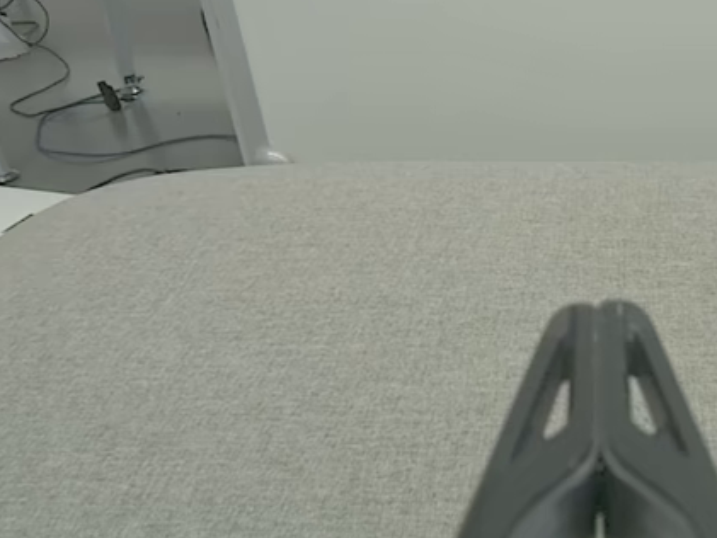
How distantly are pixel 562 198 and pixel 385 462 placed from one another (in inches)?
7.55

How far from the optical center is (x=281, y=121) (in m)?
0.794

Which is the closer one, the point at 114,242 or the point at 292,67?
the point at 114,242

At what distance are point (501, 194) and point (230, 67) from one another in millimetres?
416

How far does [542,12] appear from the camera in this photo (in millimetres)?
645

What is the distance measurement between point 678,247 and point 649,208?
1.70 inches

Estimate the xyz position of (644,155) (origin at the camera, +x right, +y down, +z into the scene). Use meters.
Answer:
(0.244, -0.100, 0.682)

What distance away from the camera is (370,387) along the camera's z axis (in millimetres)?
316

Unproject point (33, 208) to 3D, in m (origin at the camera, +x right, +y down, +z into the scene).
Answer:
(-0.334, -0.065, 0.980)

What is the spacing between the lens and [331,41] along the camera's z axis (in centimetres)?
72.8

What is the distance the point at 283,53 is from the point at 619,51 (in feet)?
0.952

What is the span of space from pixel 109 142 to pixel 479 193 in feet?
4.104

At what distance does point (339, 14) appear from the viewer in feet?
2.330

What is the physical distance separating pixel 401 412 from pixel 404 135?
1.597ft

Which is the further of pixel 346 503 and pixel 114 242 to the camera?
pixel 114 242

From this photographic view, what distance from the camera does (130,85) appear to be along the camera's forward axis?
1.725 meters

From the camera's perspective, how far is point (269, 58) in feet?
2.488

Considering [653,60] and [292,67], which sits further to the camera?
[292,67]

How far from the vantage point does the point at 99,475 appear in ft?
1.023

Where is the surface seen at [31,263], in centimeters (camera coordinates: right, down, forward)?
(-16.1, -0.3, 46.9)

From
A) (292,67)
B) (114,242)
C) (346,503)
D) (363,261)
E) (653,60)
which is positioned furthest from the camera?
(292,67)

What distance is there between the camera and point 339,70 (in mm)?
742

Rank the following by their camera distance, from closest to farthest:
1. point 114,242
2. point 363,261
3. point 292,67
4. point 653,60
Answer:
point 363,261 < point 114,242 < point 653,60 < point 292,67
